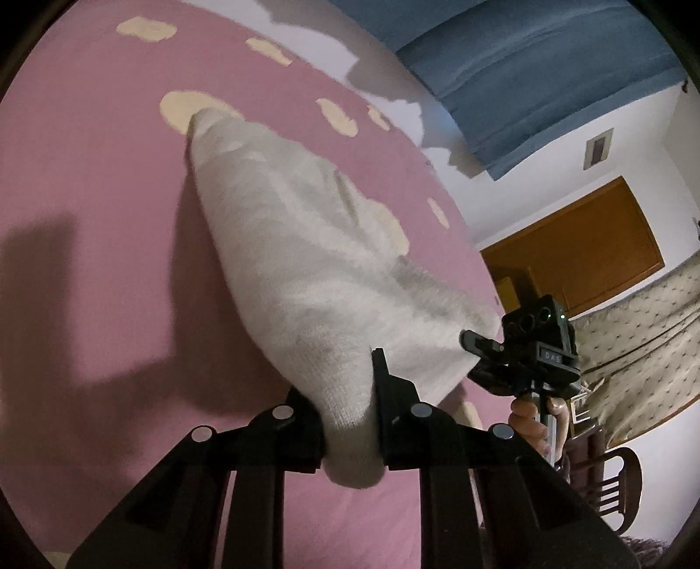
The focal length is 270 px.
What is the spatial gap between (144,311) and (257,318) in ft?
0.208

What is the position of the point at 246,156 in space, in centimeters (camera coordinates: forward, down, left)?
(15.2, -9.0, 7.0)

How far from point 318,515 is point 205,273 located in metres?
0.163

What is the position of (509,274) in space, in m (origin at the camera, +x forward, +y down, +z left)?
(2.037, -0.147, -1.368)

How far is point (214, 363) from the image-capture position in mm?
127

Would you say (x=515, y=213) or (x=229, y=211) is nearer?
(x=229, y=211)

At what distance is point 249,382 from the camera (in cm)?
13.8

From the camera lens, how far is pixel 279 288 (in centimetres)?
11.2

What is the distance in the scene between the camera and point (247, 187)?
0.140 meters

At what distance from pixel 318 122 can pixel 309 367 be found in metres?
0.388

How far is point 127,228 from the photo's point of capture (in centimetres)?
11.0

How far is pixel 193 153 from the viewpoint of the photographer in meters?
0.157

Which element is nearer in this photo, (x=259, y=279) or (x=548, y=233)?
(x=259, y=279)

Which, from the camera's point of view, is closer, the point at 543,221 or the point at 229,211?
the point at 229,211

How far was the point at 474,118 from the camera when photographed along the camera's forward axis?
720mm

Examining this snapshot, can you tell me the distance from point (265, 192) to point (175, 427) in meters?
0.136

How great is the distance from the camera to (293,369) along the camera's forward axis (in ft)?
0.304
